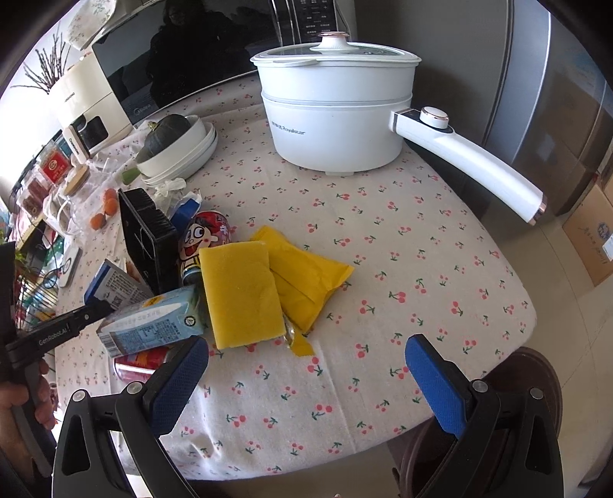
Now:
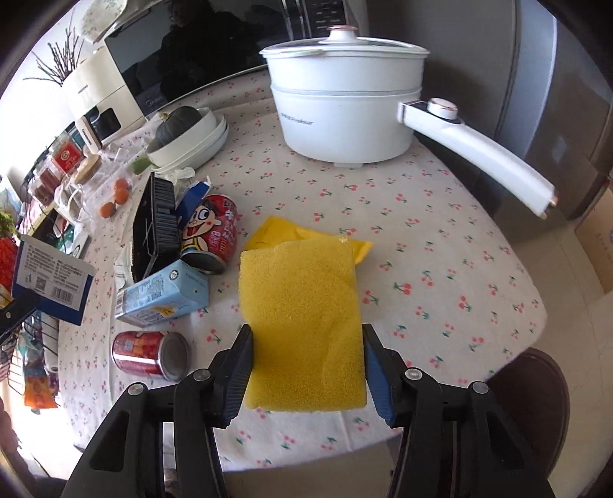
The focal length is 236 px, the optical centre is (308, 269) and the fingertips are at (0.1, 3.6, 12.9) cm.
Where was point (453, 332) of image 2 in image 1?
[447, 336]
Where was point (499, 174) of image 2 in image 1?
[489, 182]
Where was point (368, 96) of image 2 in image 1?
[360, 106]
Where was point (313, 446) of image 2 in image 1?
[321, 451]
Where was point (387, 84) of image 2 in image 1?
[379, 93]
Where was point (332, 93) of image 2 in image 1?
[324, 103]
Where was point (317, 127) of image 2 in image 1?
[309, 137]
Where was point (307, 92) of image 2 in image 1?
[299, 102]
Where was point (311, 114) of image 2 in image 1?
[303, 124]
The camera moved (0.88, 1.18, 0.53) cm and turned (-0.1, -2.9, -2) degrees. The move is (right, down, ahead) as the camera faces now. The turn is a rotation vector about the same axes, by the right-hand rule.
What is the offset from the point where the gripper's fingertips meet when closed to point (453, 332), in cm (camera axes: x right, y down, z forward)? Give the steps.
Same point in image 1: (447, 336)
Lens distortion: too large to triangulate
Estimated depth ≈ 18.0 cm
Right of the camera ≈ 13.2 cm
Down from the camera ≈ 5.7 cm
From the fingertips = (right, down, depth) - fingertips = (13.2, 5.7, 18.0) - (0.1, 3.6, 12.9) = (13.1, 2.1, 5.1) cm
Would the fingertips close on that exact spot? no
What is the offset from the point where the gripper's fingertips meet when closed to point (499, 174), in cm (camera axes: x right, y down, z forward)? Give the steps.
Same point in image 1: (489, 182)
Lens distortion: too large to triangulate
Estimated depth ≈ 17.0 cm
Right of the camera ≈ 19.9 cm
Down from the camera ≈ -9.9 cm
From the fingertips = (right, down, depth) - fingertips = (19.9, -9.9, 17.0) - (0.1, 3.6, 12.9) = (19.8, -13.5, 4.1) cm
Would the fingertips close on that exact spot? no
